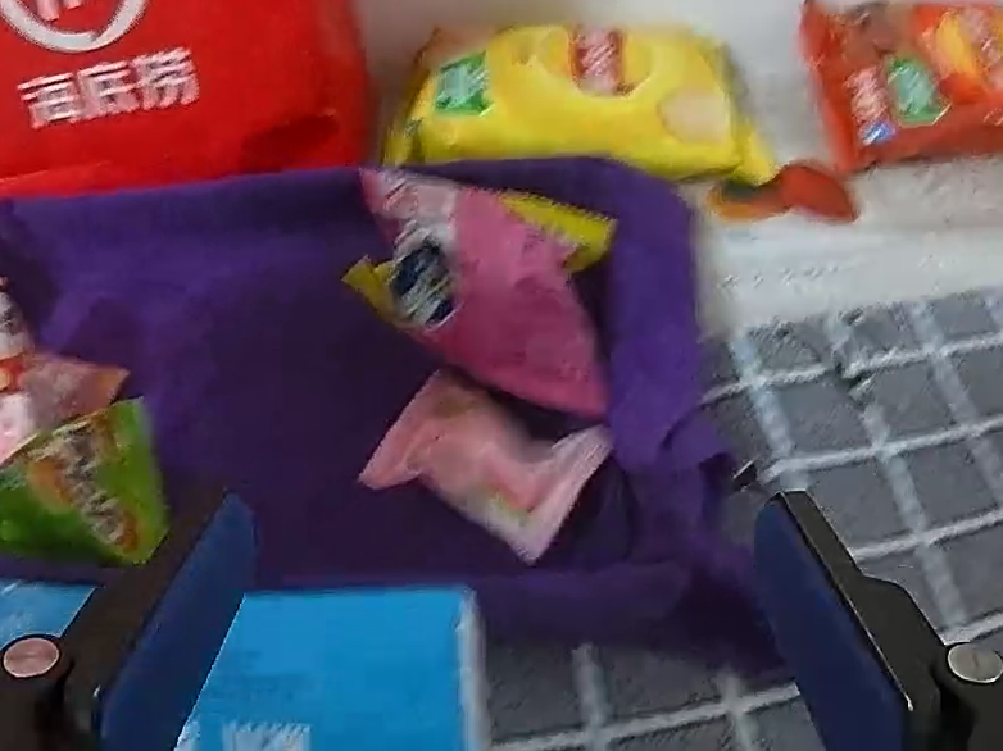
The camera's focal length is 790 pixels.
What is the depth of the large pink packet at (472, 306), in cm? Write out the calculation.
Real size ≈ 5.7 cm
Endpoints: (438, 353), (535, 224)
Apparent size = √((535 - 438)² + (353 - 224)²) = 161 px
Depth = focal length × real size / apparent size = 790 × 5.7 / 161 = 28.0 cm
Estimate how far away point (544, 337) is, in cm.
28.2
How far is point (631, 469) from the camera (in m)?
0.251
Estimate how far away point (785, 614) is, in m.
0.094
